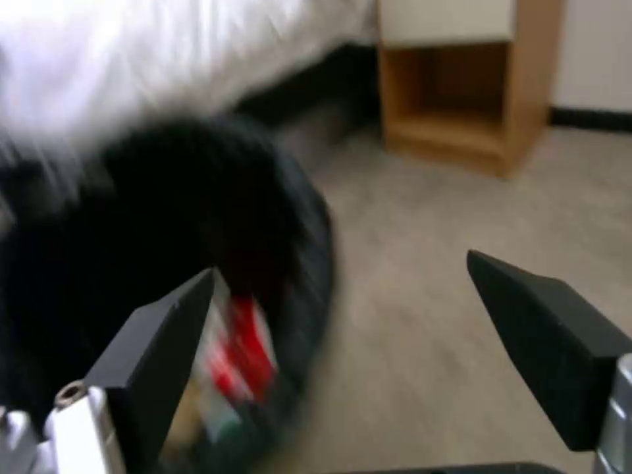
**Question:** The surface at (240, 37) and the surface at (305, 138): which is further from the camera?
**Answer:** The surface at (305, 138).

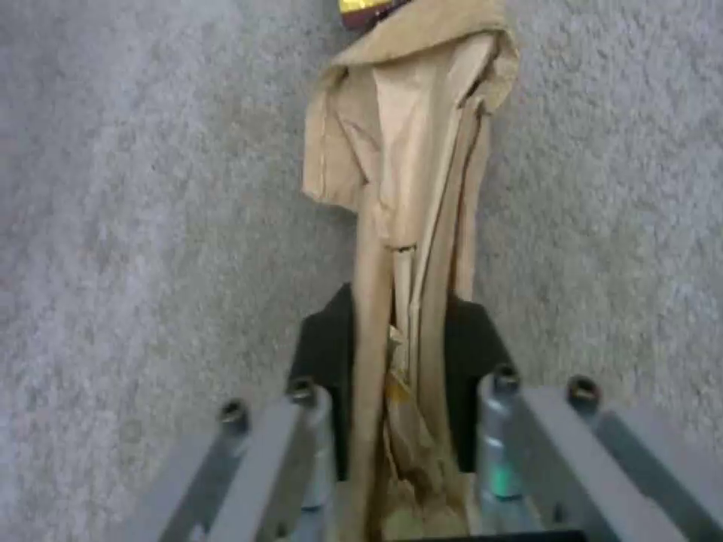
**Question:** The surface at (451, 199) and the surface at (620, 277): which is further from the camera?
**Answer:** The surface at (620, 277).

